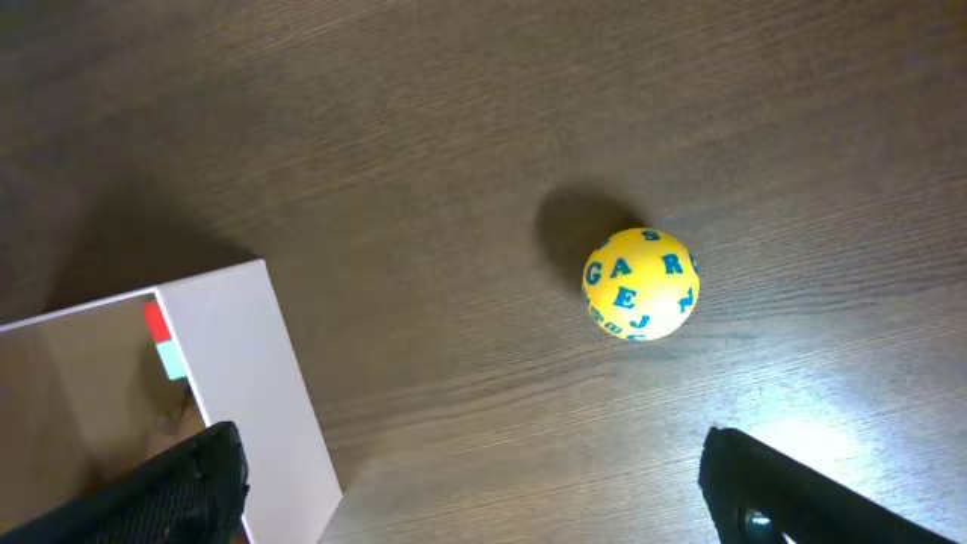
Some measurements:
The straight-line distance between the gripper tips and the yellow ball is 7.5 in.
